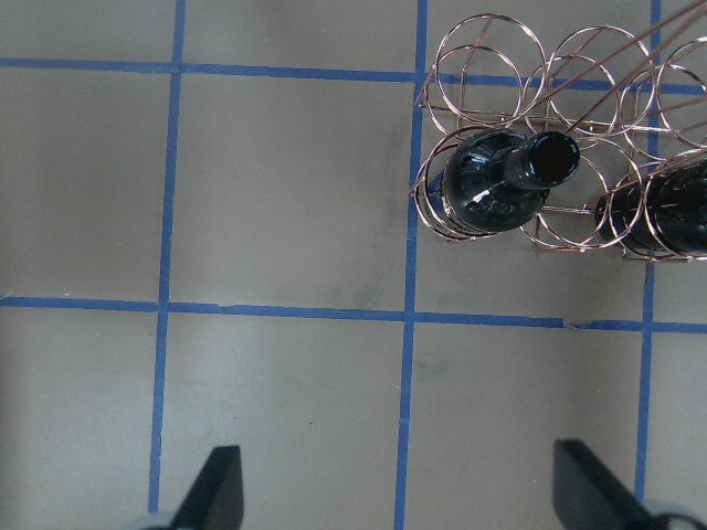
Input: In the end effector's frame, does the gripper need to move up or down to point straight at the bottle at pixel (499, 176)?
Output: up
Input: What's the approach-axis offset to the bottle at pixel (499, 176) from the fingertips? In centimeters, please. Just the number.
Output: 15.7
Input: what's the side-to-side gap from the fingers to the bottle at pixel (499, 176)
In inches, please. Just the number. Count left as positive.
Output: -2.9
